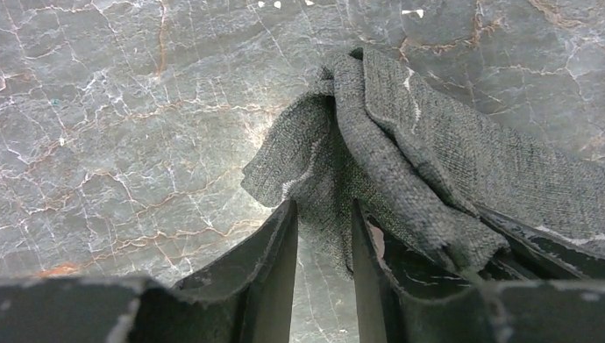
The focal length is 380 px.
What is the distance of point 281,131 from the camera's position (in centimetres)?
15.2

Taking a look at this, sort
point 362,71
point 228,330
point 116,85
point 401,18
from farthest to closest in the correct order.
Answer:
1. point 116,85
2. point 401,18
3. point 362,71
4. point 228,330

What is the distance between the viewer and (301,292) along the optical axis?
18.4cm

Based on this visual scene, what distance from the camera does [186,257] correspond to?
0.189 meters

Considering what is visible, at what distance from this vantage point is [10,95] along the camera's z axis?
187 millimetres

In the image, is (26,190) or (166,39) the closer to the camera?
(166,39)

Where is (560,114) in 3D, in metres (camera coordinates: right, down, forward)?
(0.110, -0.024, 0.153)

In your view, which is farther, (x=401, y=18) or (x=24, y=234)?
(x=24, y=234)

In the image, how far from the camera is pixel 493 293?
0.106 feet

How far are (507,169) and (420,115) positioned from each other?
0.151ft

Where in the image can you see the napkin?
(441, 153)

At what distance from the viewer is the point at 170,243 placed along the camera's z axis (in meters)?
0.189

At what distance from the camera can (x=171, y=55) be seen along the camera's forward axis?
17.3 centimetres

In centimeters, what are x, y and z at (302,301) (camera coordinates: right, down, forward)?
(0.1, 6.2, 18.4)

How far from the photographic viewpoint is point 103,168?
0.187m

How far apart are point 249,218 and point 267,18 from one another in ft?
0.298

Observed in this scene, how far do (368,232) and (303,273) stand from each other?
3.25 inches

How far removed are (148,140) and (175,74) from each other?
0.111 ft
